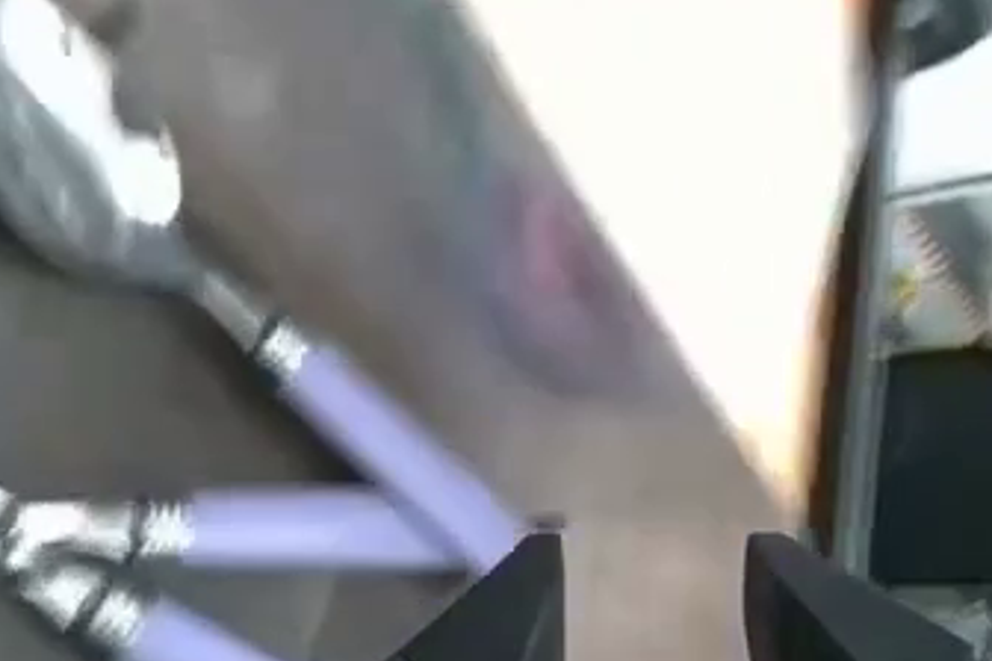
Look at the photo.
Moving the silver spoon near <75, 160> the least distance sideways to touch a side border, which border, left or right, would it touch? left
If the pale lilac handle near <338, 399> were packed so it is in the same image column as the silver spoon near <75, 160>, would that mean pushing it right? no
